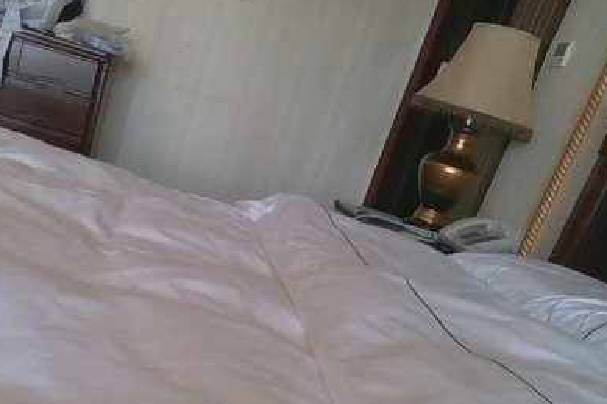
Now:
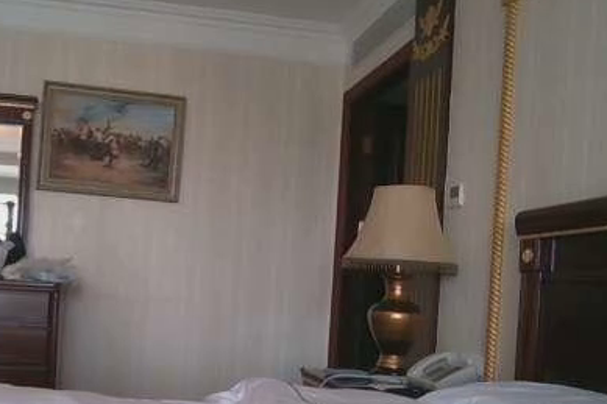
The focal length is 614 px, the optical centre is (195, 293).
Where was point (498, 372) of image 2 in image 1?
[533, 249]
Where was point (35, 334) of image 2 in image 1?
[76, 103]
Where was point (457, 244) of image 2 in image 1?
[543, 108]
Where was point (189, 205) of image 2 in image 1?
out of view
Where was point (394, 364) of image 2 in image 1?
[430, 218]
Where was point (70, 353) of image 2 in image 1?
[109, 131]
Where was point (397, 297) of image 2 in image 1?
[457, 150]
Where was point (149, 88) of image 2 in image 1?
out of view
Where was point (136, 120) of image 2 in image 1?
out of view
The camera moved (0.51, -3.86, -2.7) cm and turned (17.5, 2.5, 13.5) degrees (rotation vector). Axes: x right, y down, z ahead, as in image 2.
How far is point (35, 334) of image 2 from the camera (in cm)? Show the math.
In image 1: (76, 103)
Lens distortion: small
With the camera's turn undone = (76, 103) rotated by (-17.5, -2.5, -13.5) degrees = (35, 328)
Parallax in y = 328 - 334 = -6 px, too small to triangulate
Estimated depth ≈ 301.2 cm
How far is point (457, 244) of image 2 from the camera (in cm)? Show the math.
In image 1: (543, 108)
Lens distortion: small
With the camera's turn undone = (543, 108) rotated by (-17.5, -2.5, -13.5) degrees = (462, 235)
Parallax in y = 235 - 244 = -9 px, too small to triangulate
Estimated depth ≈ 242.6 cm
